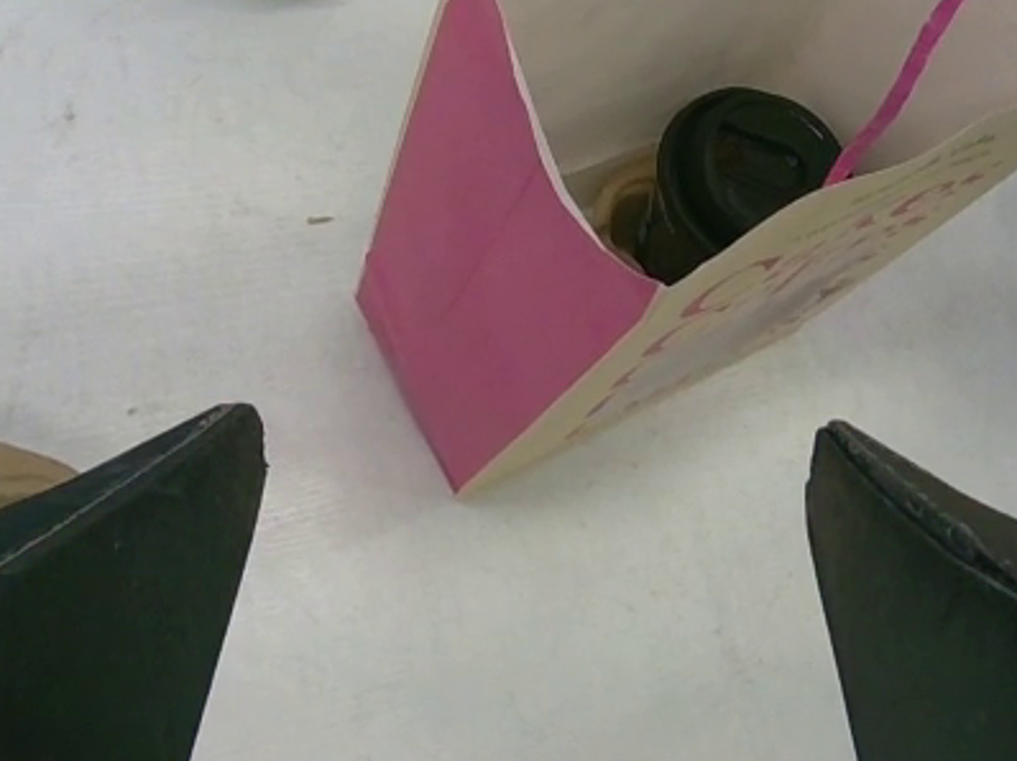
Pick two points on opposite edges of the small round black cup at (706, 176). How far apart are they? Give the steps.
Real size ≈ 8.3 cm
Edge pixels: (645, 217), (807, 110)
Apparent size = √((807 - 645)² + (217 - 110)²) = 194 px
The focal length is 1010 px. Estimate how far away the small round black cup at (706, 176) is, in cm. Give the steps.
Depth = focal length · real size / apparent size = 1010 · 8.3 / 194 = 43.2 cm
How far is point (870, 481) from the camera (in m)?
0.118
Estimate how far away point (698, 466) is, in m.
0.504
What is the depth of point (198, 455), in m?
0.125
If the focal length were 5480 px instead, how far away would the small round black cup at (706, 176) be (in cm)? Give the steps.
Depth = focal length · real size / apparent size = 5480 · 8.3 / 194 = 234.5 cm
